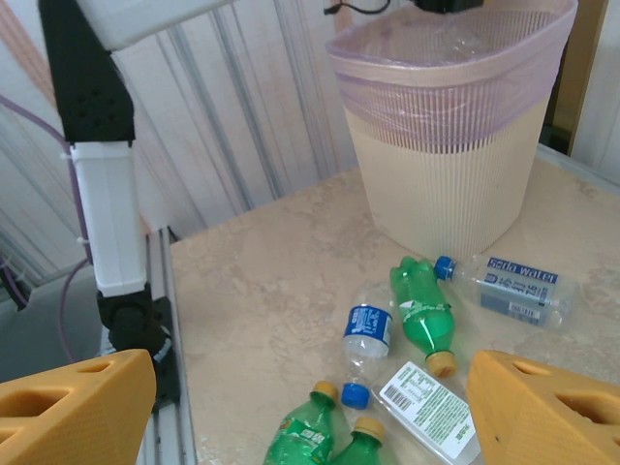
<question>Determine whether pixel (x=552, y=240) is positioned farther from the camera than pixel (x=162, y=211). Write 1 for yes and 0 for no.</question>
<answer>0</answer>
<question>Is the gap between the camera and pixel (x=546, y=138) smaller than 30 cm? Write 1 for yes and 0 for no.</question>
<answer>0</answer>
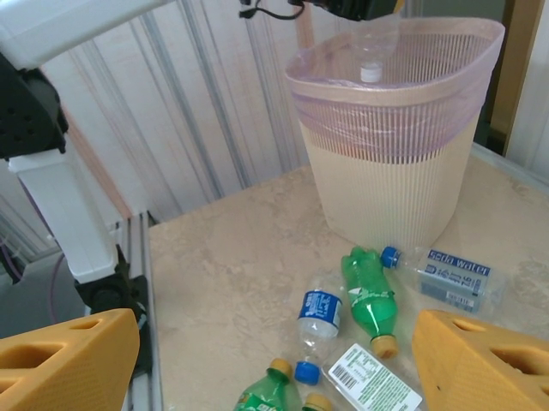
<question>Determine whether pixel (x=368, y=286) is positioned farther from the camera than pixel (x=286, y=98). Write 1 for yes and 0 for no.</question>
<answer>0</answer>
<question>Is the gap between the camera and pixel (x=518, y=175) smaller than 30 cm? Write 1 for yes and 0 for no.</question>
<answer>0</answer>
